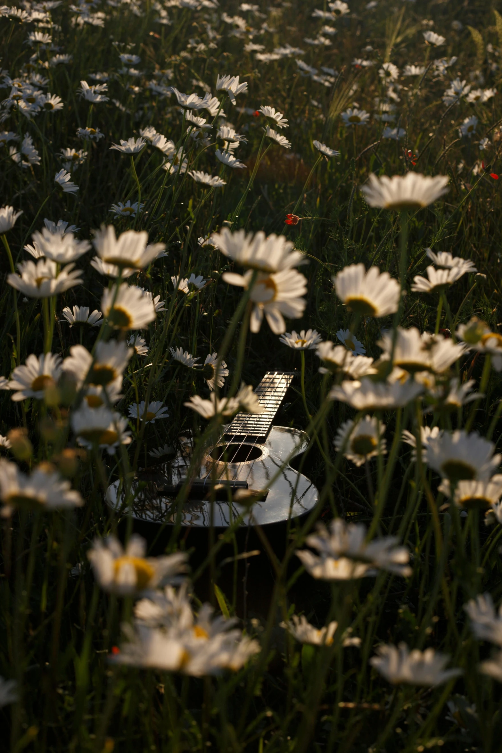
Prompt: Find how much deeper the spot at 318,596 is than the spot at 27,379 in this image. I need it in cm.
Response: 34 cm

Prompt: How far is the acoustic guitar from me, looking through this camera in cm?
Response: 178 cm

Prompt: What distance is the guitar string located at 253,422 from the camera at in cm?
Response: 198 cm

